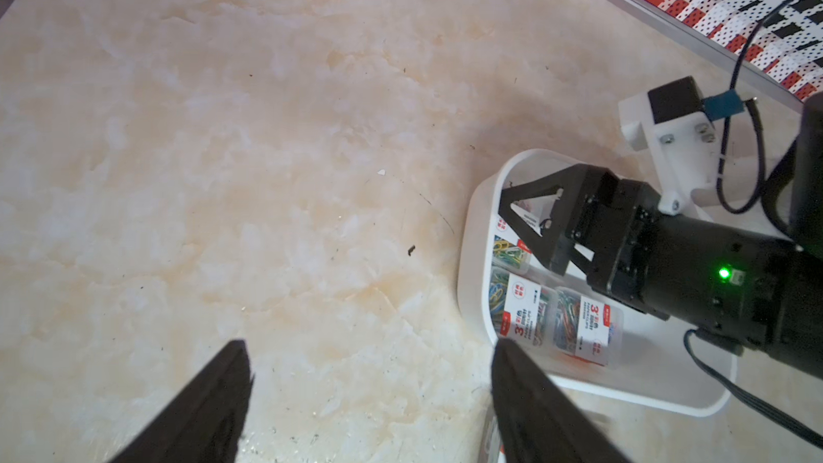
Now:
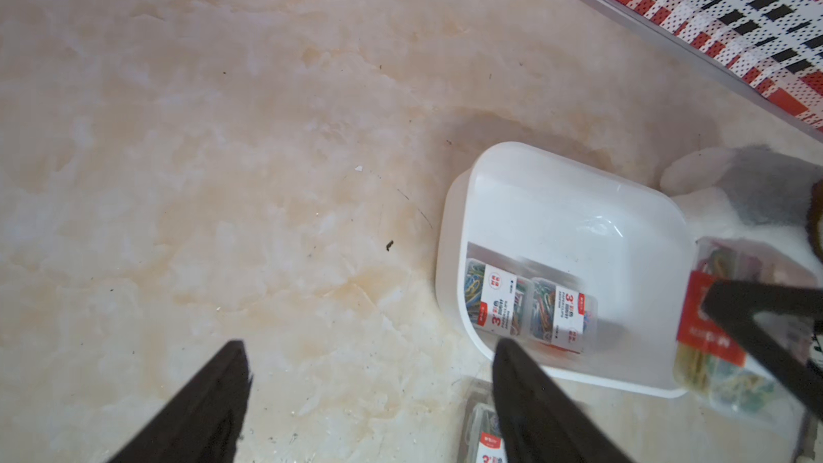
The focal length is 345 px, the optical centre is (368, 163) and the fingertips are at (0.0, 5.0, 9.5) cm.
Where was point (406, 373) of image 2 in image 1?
[426, 379]
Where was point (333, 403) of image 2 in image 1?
[353, 406]
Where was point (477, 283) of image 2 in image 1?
[501, 292]
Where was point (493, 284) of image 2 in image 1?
[516, 293]
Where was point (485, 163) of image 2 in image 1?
[510, 169]
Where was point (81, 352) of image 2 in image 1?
[113, 347]
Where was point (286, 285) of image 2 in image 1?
[309, 288]
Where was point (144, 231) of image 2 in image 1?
[172, 230]
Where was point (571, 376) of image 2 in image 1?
[593, 389]
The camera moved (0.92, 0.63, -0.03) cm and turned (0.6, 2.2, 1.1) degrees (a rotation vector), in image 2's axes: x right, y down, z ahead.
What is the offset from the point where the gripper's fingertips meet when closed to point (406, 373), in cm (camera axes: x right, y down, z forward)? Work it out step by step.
In image 1: (426, 379)
Lens distortion: small
Without the rotation = (426, 379) rotated by (-0.6, -2.2, -1.1) degrees = (417, 382)
Disparity in x = 417 - 406 = 11 px
Pixels from centre = 417 - 368 = 49 px
Depth = (focal length × move right - pixels from centre × move ahead) / disparity = (345 × 0.92 - 49 × (-0.03)) / 11 = (317.4 - (-1.47)) / 11 = 318.87 / 11 = 29.0 cm
Right of the camera ≈ 3.2 cm
Down from the camera ≈ 16.6 cm
Offset = (right, down, depth) - fingertips = (3.2, 16.6, 29.0) - (0.0, 5.0, 9.5) = (3.2, 11.6, 19.5) cm
Would closing now pinch that exact spot? no
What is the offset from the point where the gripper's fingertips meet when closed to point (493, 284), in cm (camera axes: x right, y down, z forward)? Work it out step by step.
In image 1: (516, 293)
Lens distortion: small
Without the rotation = (516, 293) rotated by (-0.6, -2.2, -1.1) degrees = (504, 292)
Disparity in x = 504 - 493 = 11 px
Pixels from centre = 504 - 368 = 136 px
Depth = (focal length × move right - pixels from centre × move ahead) / disparity = (345 × 0.92 - 136 × (-0.03)) / 11 = (317.4 - (-4.08)) / 11 = 321.48 / 11 = 29.2 cm
Right of the camera ≈ 10.6 cm
Down from the camera ≈ 9.6 cm
Offset = (right, down, depth) - fingertips = (10.6, 9.6, 29.2) - (0.0, 5.0, 9.5) = (10.6, 4.6, 19.7) cm
Would closing now pinch that exact spot? no
